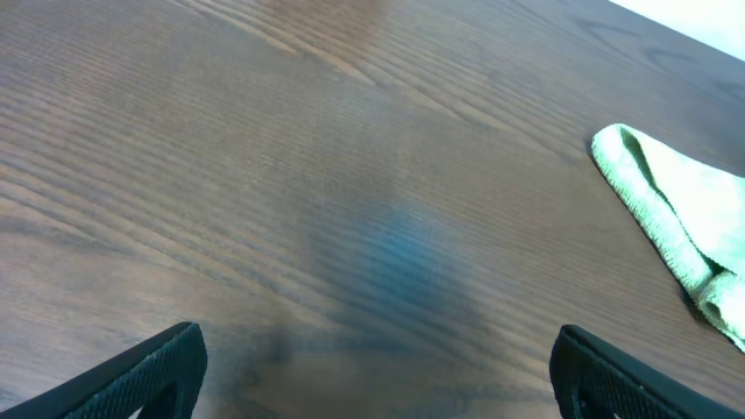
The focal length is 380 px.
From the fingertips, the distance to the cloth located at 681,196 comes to 331 millimeters.
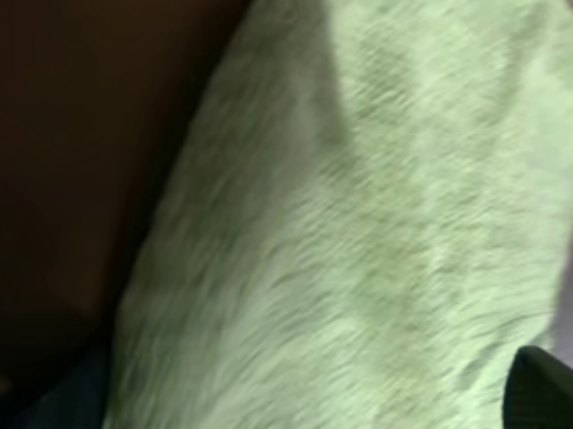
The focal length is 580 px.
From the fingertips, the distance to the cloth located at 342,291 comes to 53 millimeters.
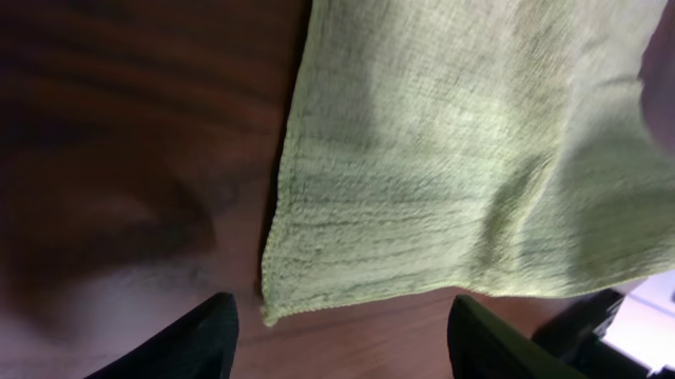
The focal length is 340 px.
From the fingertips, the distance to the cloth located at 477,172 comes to 116 millimeters.
